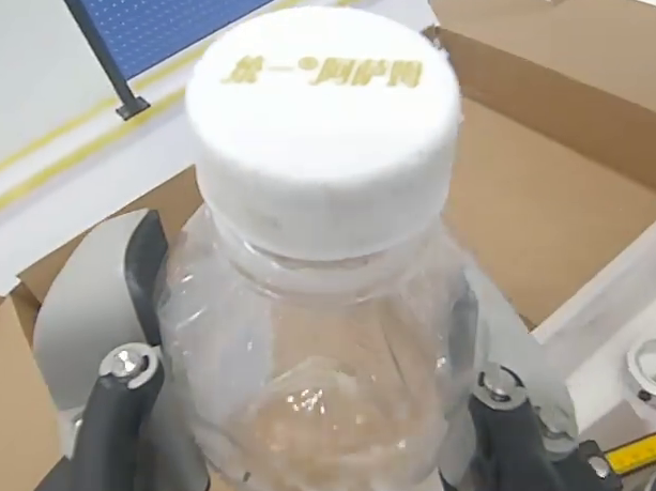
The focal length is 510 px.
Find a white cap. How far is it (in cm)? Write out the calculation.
Pixel: (324, 119)
Edges: (195, 134), (456, 134)
Size in pixels = 456 - 195 = 261 px
Actual size ≈ 3.4 cm
Depth = focal length × actual size / size in pixels = 510 × 3.4 / 261 = 6.6 cm
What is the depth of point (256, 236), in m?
0.07
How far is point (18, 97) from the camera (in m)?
2.09
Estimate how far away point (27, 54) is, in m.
2.02
